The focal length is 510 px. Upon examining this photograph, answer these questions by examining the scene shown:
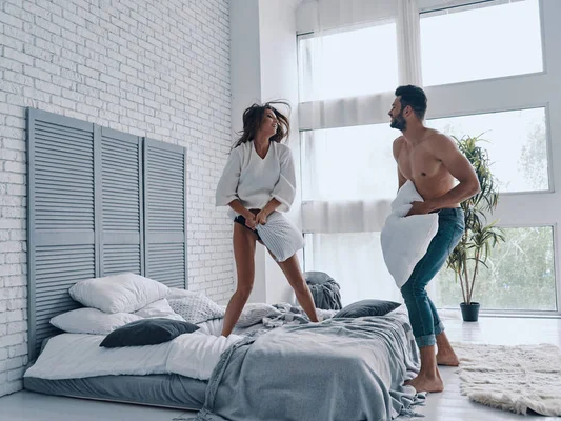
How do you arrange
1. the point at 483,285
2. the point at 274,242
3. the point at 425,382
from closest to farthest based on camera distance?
1. the point at 425,382
2. the point at 274,242
3. the point at 483,285

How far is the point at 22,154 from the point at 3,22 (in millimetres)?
762

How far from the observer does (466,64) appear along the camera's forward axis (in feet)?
19.0

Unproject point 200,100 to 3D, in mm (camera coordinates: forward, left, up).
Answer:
(5050, 786, 1081)

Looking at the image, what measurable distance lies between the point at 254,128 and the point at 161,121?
1.50m

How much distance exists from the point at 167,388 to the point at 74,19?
2.55m

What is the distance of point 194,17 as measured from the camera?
503 cm

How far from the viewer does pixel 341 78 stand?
6.23 metres

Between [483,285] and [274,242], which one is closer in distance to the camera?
[274,242]

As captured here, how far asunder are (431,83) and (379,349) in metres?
4.37

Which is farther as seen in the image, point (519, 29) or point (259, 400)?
point (519, 29)

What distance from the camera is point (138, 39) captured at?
4.17 meters

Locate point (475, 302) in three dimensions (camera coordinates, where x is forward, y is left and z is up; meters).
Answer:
(5.13, -1.96, -0.92)

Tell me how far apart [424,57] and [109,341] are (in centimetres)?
485

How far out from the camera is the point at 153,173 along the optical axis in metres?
4.22

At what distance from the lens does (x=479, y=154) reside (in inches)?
204

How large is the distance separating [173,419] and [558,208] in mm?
4606

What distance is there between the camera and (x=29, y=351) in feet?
9.88

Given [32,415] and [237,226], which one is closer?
[32,415]

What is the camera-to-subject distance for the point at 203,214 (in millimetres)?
5003

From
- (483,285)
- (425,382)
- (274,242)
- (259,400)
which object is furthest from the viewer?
(483,285)

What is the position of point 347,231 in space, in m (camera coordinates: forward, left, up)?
(6.02, -0.79, -0.24)

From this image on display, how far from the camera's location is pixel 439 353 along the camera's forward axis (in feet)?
10.2
